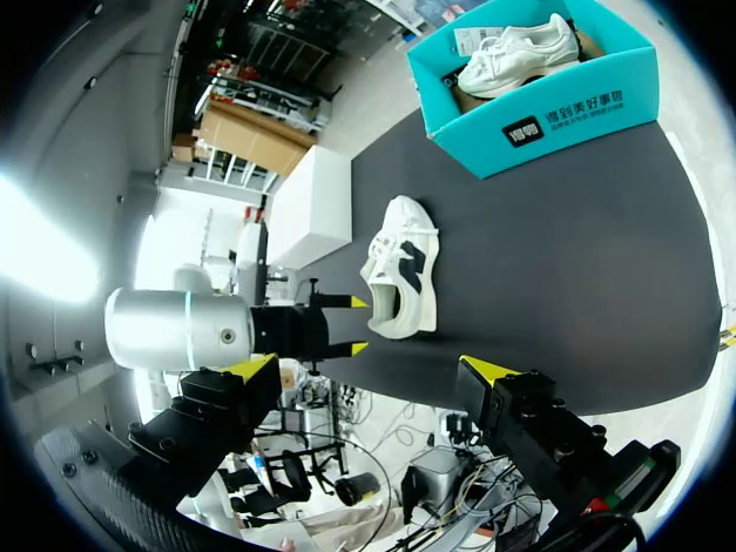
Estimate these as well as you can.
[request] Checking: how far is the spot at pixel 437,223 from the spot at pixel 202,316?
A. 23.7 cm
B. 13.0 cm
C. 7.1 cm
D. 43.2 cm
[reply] D.
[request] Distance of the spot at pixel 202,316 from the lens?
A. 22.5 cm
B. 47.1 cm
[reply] A.
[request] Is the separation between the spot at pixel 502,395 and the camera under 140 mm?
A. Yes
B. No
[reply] A.
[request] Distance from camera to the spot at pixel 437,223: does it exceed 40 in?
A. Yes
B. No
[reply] B.
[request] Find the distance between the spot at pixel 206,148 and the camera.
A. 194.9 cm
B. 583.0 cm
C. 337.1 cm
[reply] C.
